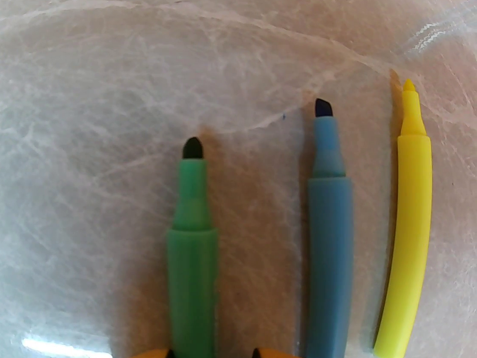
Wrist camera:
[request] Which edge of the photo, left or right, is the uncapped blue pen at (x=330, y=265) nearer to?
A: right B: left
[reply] A
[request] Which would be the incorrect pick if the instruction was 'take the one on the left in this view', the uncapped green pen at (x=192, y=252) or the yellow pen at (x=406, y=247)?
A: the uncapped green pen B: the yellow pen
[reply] B
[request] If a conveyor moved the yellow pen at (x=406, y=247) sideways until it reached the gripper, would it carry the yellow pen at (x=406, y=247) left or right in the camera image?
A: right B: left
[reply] B
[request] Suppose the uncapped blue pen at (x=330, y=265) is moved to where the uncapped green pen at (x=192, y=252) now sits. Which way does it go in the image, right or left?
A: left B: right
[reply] A
